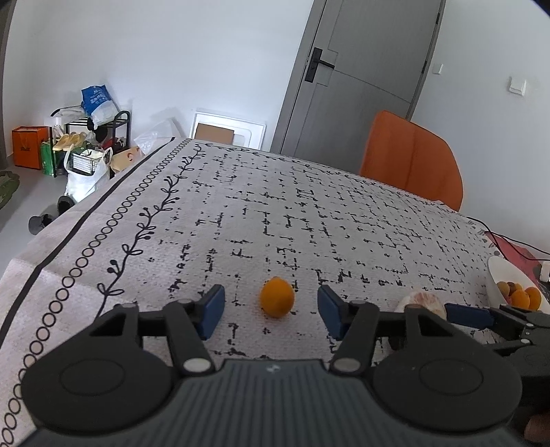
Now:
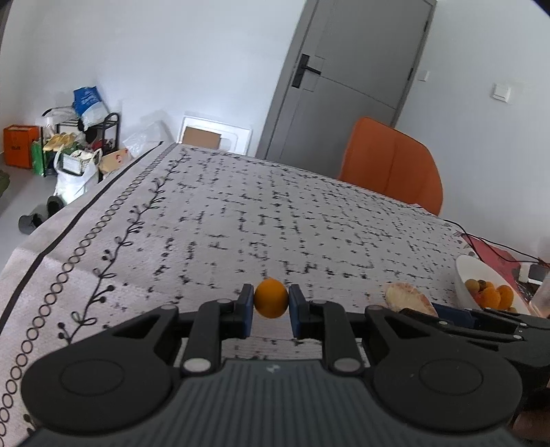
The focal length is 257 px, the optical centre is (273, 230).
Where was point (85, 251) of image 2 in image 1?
[88, 262]
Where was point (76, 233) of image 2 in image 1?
[79, 241]
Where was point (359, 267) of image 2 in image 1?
[394, 272]
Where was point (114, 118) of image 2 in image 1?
[124, 116]
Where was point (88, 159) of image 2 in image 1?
[98, 158]
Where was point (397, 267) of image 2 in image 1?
[431, 271]
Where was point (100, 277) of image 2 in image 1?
[106, 294]
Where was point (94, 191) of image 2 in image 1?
[100, 193]
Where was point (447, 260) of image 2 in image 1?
[475, 261]
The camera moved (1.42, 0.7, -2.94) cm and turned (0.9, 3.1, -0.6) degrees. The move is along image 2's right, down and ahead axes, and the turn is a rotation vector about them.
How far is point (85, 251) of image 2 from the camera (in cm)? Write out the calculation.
Same point in image 1: (88, 262)
Lens distortion: too large to triangulate
Depth: about 17.4 cm
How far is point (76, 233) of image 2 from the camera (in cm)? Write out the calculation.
Same point in image 1: (79, 241)
Lens distortion: too large to triangulate
Depth: about 18.5 cm
